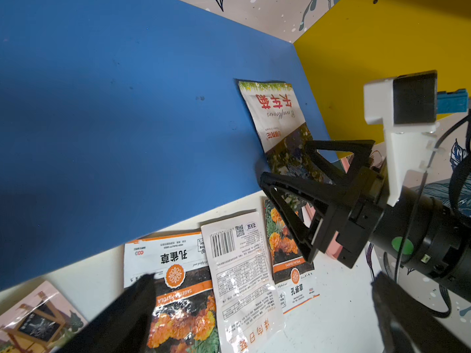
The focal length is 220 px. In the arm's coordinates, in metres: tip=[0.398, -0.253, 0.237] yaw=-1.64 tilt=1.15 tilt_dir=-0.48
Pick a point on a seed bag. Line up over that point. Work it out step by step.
Seed bag: pixel (272, 110)
Spot straight below the gripper: (185, 285)
Offset right in the image ≈ 0.072 m
Offset up in the image ≈ 0.173 m
Image right, in the arm's axes = (cos(yaw), sin(yaw)) = (cos(-1.64), sin(-1.64)) = (-0.069, -0.998)
Image up, in the arm's axes = (-sin(yaw), cos(yaw)) = (0.998, -0.069)
Move = offset right × image right + offset up × image up = 0.072 × (-0.069, -0.998) + 0.173 × (0.998, -0.069) = (0.168, -0.084) m
Target = tip + move = (0.398, -0.253) + (0.168, -0.084) = (0.566, -0.337) m
Distance to move = √(0.168² + (-0.084)²) = 0.188 m
Lined up before moving (within 0.02 m)? 0.188 ≥ 0.02, so no
